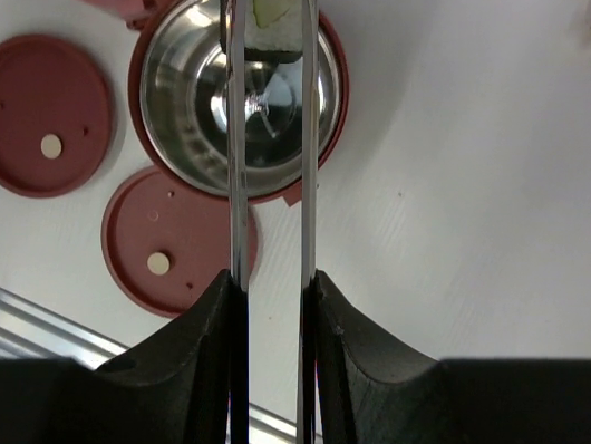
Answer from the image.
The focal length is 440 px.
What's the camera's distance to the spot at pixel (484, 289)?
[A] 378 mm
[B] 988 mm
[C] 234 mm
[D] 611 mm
A
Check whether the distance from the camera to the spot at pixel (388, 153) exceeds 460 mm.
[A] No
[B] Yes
A
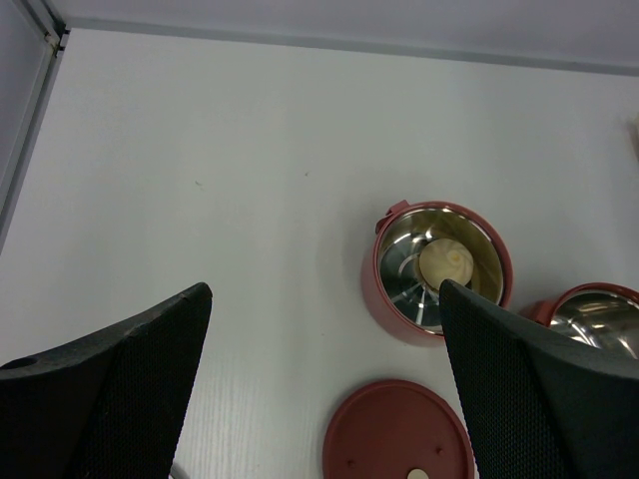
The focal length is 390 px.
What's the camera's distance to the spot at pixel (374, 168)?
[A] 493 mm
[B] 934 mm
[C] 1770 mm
A
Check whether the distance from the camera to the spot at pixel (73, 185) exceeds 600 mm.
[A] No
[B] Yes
A
